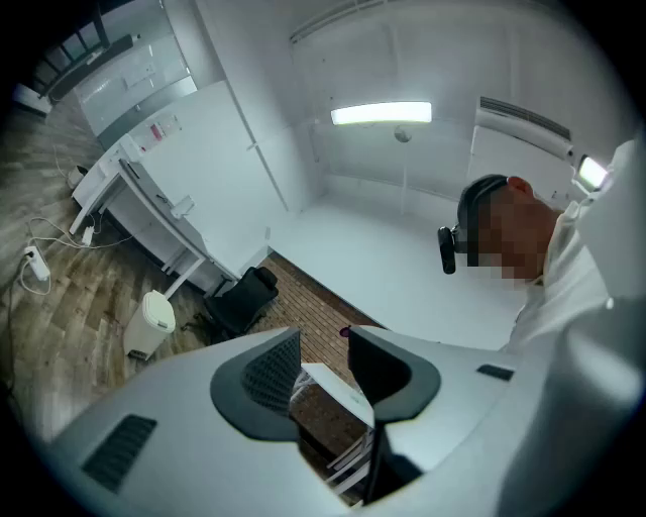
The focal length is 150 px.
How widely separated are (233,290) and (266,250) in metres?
1.015

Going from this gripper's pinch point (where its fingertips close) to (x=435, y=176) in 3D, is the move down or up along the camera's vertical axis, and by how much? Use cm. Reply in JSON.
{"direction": "up", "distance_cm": 99.9}

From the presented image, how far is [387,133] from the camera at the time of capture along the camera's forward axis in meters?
1.562

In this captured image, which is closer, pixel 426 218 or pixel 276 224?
pixel 426 218

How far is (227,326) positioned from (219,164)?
1938 millimetres

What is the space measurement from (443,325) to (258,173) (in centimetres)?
296.4

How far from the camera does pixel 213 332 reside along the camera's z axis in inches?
53.86

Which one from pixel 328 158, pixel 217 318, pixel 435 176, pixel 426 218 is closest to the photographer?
pixel 217 318

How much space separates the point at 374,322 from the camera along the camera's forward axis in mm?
1509

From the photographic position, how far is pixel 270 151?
1.992m

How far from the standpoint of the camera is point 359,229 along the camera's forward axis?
2219 millimetres

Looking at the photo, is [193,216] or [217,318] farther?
[193,216]

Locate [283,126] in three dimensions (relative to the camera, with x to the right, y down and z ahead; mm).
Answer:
(-611, -1949, 1918)

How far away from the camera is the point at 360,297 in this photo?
5.262ft

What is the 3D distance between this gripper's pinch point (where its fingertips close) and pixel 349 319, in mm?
1680

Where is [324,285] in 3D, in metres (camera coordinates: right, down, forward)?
(0.019, 0.386, 1.820)

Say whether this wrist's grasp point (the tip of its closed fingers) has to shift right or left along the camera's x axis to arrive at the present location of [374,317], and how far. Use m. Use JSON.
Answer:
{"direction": "right", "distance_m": 0.517}

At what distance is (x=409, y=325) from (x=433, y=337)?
0.260 metres

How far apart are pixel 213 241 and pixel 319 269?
1.581 m

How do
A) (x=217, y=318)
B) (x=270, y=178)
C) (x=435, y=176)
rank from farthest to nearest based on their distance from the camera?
(x=270, y=178) → (x=435, y=176) → (x=217, y=318)

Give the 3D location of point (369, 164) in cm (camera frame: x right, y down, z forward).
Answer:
(71.4, -135.8, 208.1)

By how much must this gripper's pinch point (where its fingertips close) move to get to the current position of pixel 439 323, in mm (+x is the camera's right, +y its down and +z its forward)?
(1113, 624, 1075)

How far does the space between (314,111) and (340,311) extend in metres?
3.029

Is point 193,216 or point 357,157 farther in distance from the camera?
point 357,157

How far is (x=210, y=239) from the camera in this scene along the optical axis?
1.896 m

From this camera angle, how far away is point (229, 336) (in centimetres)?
169.3

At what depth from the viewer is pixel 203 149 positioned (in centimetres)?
136.5
